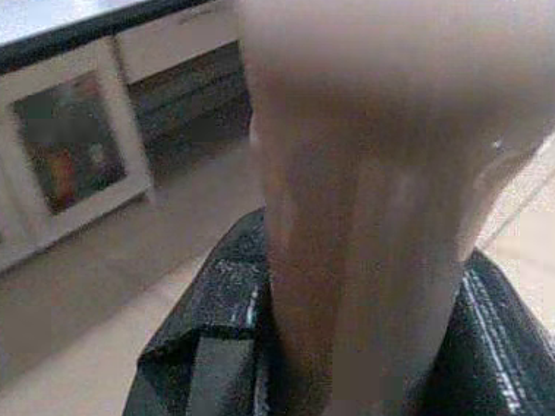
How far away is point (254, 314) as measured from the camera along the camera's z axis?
0.065 m

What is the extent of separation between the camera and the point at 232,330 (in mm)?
63

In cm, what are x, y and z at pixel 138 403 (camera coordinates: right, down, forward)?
(-1.5, 2.0, 6.3)

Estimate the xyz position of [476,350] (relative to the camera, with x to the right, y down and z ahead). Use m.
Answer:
(0.020, 0.015, 0.061)

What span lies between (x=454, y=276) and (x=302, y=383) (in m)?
0.022

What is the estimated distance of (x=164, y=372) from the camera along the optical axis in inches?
2.50

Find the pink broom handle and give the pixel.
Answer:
(404, 101)

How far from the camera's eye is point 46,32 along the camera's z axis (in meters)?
0.648

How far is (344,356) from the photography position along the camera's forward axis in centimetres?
6.3

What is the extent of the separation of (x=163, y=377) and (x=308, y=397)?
0.68 inches

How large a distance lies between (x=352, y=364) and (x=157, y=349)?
21mm

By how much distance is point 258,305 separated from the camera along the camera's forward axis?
6.6cm

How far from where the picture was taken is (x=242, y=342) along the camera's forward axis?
6.3 cm

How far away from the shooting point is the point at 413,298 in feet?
0.187
